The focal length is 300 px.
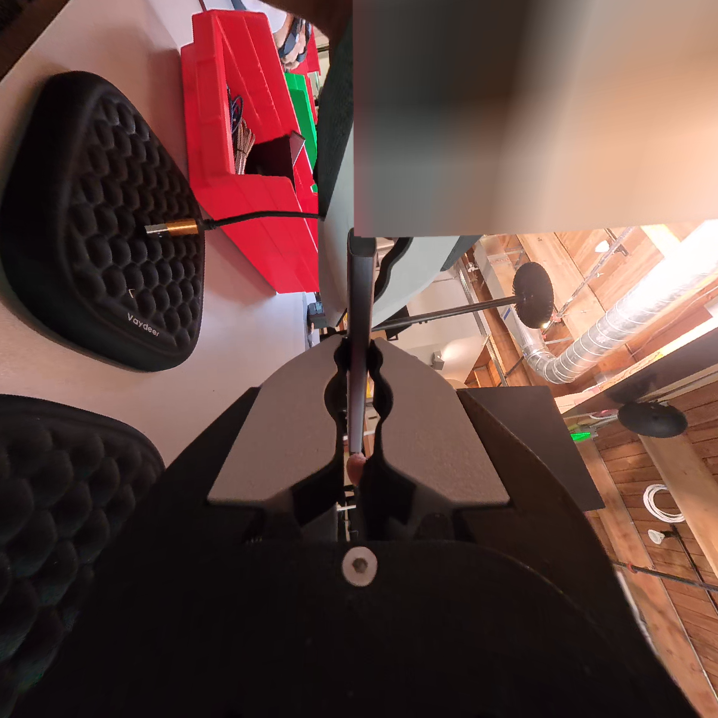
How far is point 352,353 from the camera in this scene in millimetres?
120

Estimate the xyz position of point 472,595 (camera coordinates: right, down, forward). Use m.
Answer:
(0.018, 0.037, 0.047)

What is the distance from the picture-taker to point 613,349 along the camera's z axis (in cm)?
238.3

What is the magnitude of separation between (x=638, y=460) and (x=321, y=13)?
446.9cm

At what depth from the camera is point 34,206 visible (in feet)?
0.448

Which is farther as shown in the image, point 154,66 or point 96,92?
point 154,66

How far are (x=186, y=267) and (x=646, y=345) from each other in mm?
3872

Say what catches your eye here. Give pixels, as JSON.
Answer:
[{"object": "red bin", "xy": [248, 156]}]

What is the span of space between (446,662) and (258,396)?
7.2 centimetres

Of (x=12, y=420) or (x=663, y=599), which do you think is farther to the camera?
(x=663, y=599)

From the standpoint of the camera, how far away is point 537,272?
5.715ft

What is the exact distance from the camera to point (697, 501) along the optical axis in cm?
243.8

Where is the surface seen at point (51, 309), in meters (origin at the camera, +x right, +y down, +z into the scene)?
(-0.143, -0.023, 0.140)

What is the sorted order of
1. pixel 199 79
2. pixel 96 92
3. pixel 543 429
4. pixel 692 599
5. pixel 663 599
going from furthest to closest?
1. pixel 663 599
2. pixel 692 599
3. pixel 543 429
4. pixel 199 79
5. pixel 96 92

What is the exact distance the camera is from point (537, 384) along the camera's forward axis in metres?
4.352

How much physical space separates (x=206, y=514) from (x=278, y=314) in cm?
50.3

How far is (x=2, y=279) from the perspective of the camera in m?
0.130

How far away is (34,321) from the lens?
14.0 cm
